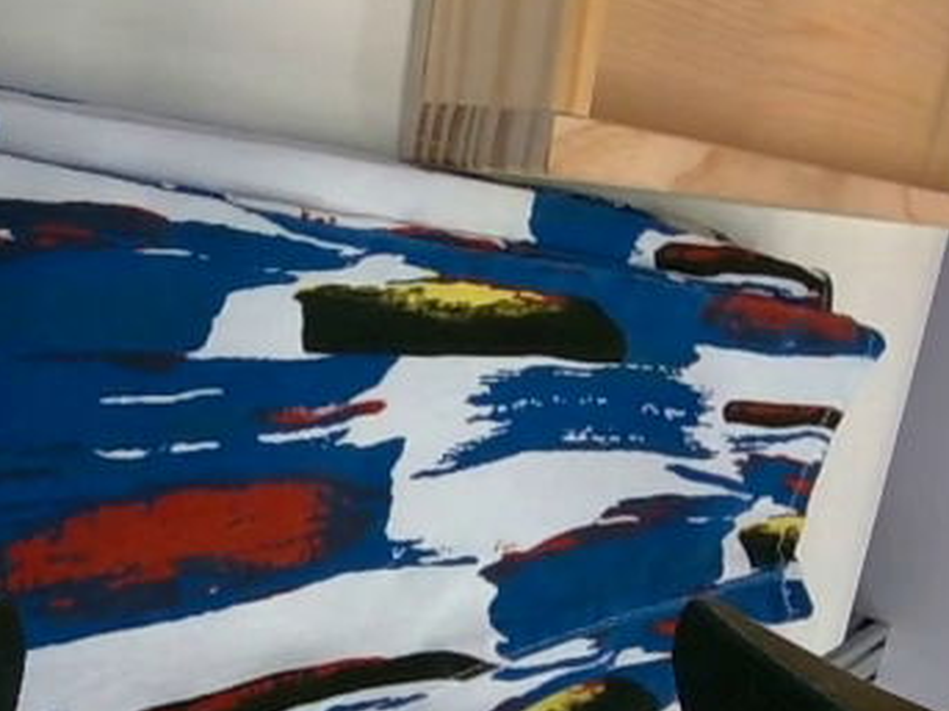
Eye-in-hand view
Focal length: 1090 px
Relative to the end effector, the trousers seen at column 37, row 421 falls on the left.
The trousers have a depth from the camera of 23.4 cm.
